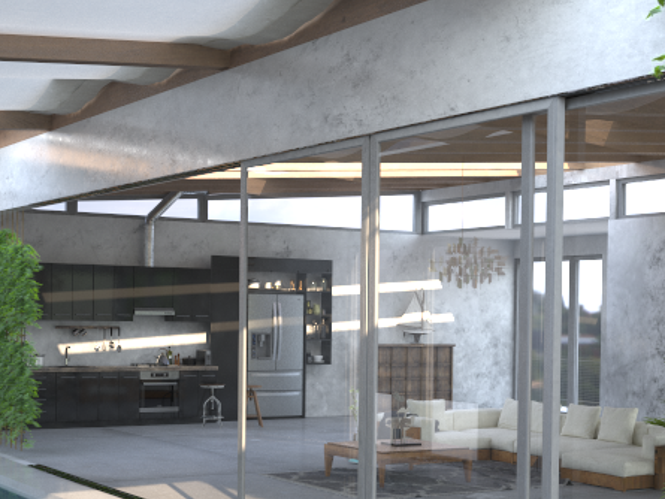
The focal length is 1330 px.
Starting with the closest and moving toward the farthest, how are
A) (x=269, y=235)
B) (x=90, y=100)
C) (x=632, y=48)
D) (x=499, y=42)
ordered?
1. (x=632, y=48)
2. (x=499, y=42)
3. (x=269, y=235)
4. (x=90, y=100)

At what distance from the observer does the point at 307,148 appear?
8.90m

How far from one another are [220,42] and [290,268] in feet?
6.01

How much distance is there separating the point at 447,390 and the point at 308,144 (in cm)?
226

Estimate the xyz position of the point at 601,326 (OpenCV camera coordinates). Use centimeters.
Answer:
(131, 37, 635)

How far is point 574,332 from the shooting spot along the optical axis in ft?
21.4

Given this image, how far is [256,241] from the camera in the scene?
955 centimetres

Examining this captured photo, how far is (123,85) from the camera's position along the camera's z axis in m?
12.0

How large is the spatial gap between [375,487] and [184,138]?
3.84 meters

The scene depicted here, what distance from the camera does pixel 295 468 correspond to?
8914 mm

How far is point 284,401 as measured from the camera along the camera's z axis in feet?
29.8

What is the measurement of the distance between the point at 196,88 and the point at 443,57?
3.46 meters

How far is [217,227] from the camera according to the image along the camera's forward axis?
20565 mm

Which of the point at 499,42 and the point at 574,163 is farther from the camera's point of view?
the point at 499,42

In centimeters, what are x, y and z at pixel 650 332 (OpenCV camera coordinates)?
(148, 38, 604)

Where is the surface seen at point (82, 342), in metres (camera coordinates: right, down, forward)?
(-3.58, 1.36, 19.49)

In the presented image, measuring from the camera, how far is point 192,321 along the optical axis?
20.3 meters

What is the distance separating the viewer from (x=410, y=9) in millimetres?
7821

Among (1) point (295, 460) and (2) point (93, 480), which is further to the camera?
(2) point (93, 480)

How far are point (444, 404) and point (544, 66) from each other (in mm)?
1966

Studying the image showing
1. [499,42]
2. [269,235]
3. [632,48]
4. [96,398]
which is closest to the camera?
[632,48]

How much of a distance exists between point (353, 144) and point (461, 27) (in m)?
1.29

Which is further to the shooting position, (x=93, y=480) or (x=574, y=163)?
(x=93, y=480)
